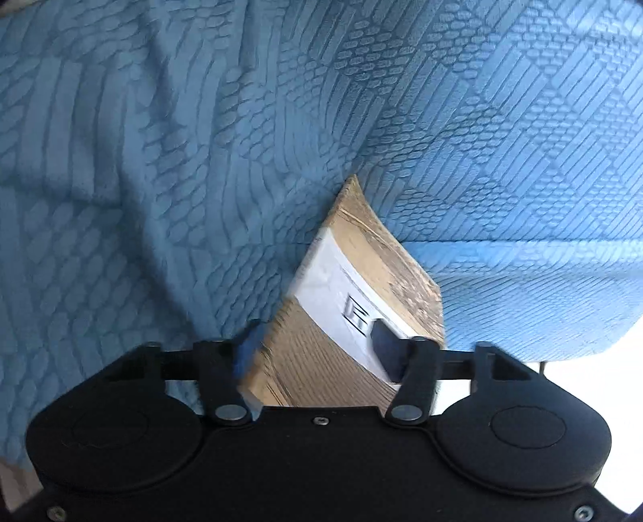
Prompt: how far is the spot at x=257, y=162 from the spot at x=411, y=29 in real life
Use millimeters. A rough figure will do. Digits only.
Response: 187

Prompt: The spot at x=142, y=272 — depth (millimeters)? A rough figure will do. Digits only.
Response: 107

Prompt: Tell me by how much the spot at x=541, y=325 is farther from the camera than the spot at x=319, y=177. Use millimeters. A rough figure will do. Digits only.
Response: 175

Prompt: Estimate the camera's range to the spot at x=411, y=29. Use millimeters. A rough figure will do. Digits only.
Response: 200

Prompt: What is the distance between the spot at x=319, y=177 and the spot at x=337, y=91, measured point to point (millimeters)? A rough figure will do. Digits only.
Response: 88

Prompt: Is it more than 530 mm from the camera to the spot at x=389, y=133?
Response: nope

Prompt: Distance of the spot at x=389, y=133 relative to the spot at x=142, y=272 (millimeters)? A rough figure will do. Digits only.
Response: 258

